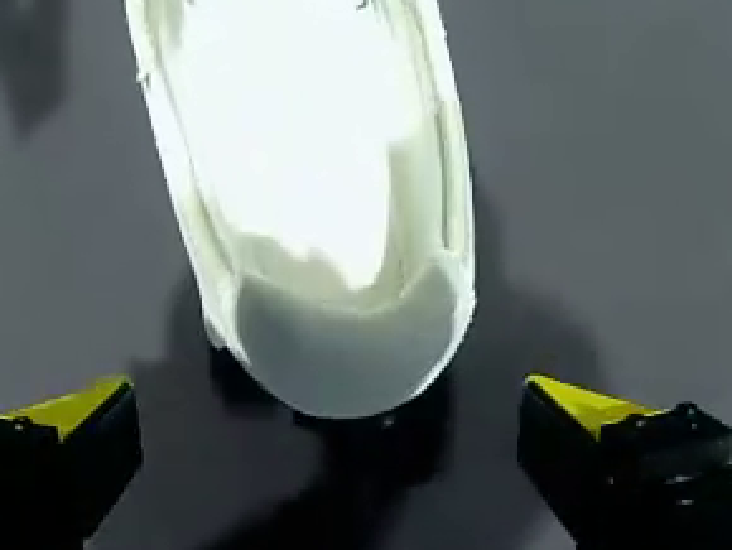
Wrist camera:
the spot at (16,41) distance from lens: 19.9 cm
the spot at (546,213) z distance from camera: 21.8 cm
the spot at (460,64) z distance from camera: 21.7 cm
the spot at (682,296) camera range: 22.3 cm
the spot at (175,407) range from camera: 20.3 cm
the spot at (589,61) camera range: 22.3 cm
